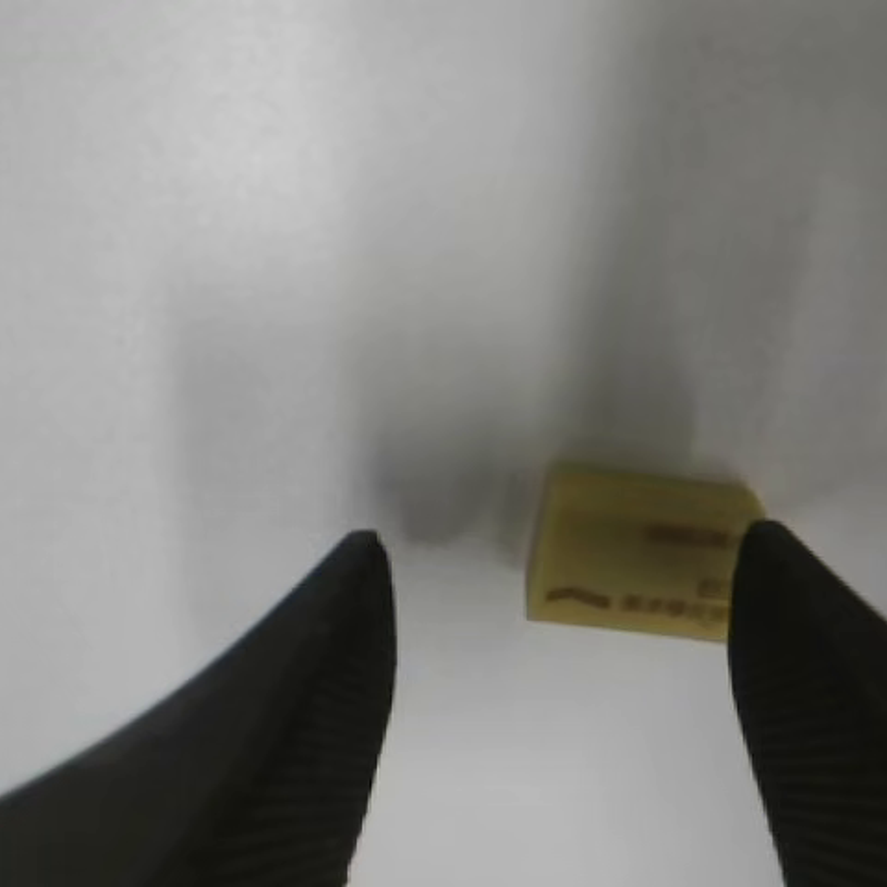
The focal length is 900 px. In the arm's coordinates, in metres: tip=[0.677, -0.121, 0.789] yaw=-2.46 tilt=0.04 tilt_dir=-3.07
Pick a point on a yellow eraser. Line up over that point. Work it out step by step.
Yellow eraser: at (636, 549)
Going straight down, the gripper lands at: (567, 576)
Gap right in the picture: about 0.010 m
Gap up in the picture: about 0.004 m
Picture right, in the arm's axes = (cos(yaw), sin(yaw)) = (cos(-2.46), sin(-2.46)) = (-0.777, -0.630)
Picture up, in the arm's axes = (-sin(yaw), cos(yaw)) = (0.630, -0.777)
Move = gap right * picture right + gap up * picture up = 0.010 * (-0.777, -0.630) + 0.004 * (0.630, -0.777) = (-0.005, -0.009) m
New position = tip + move = (0.677, -0.121) + (-0.005, -0.009) = (0.672, -0.130) m
Length of the move = sqrt((-0.005)^2 + (-0.009)^2) = 0.010 m
Lined up already (within 0.02 m)? 0.010 < 0.02, so yes
